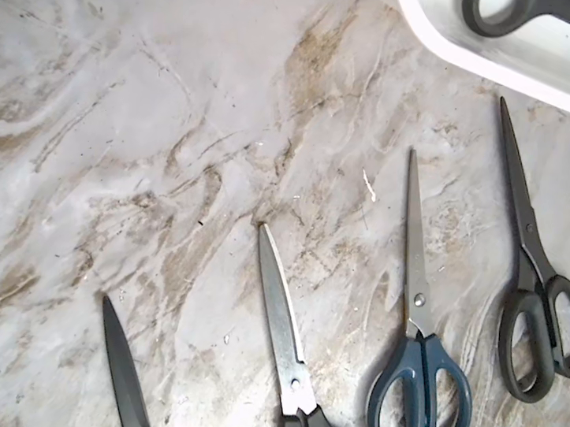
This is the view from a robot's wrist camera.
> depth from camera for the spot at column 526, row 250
Maybe 33.6 cm.
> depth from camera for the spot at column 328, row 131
Maybe 28.3 cm.
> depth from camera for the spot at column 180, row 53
Maybe 24.8 cm.
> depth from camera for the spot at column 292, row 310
Maybe 28.3 cm.
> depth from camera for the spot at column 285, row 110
Maybe 27.2 cm.
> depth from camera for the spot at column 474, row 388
Maybe 33.9 cm.
